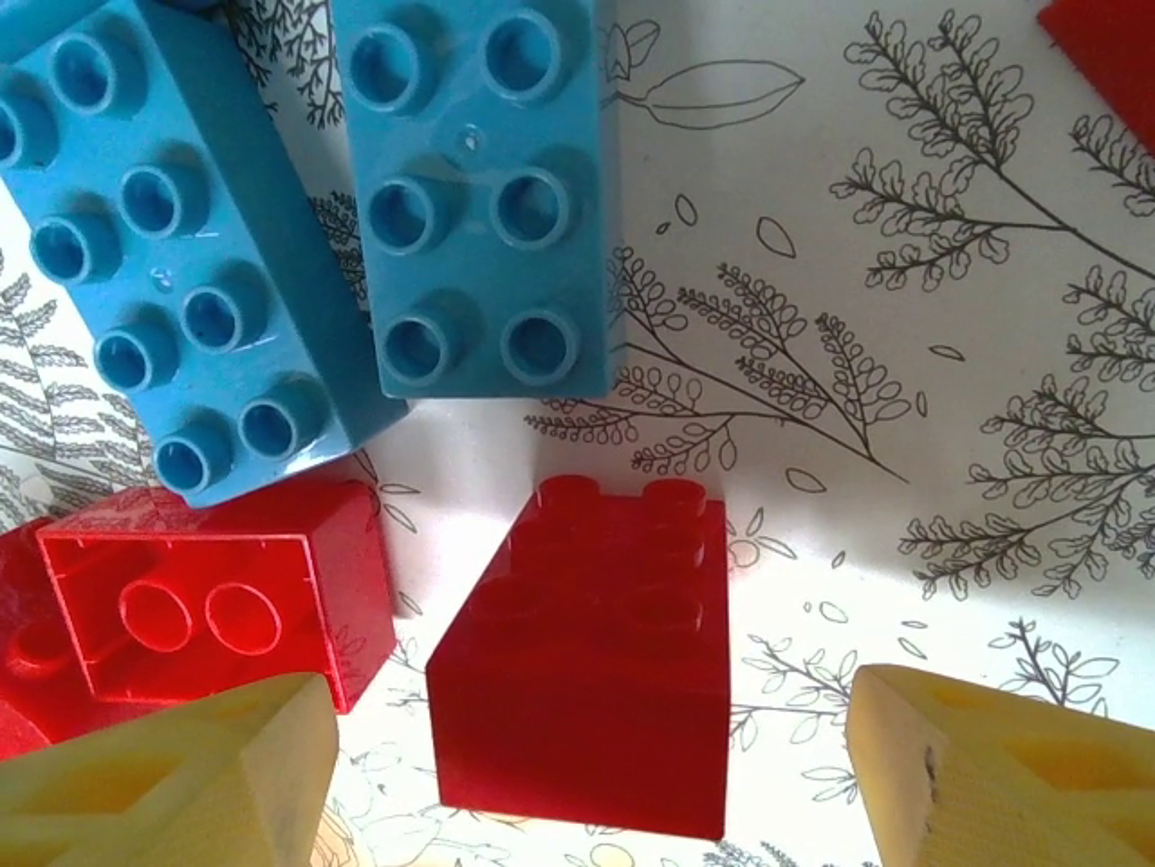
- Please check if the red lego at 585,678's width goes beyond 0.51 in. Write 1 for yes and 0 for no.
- 1
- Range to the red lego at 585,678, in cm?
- 7.1 cm
